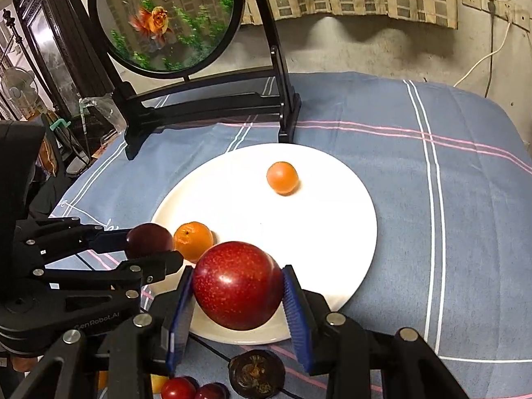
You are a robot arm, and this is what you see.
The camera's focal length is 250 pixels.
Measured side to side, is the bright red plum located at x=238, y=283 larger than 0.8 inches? yes
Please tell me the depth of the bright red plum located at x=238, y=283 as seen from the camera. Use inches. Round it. approx. 4 inches
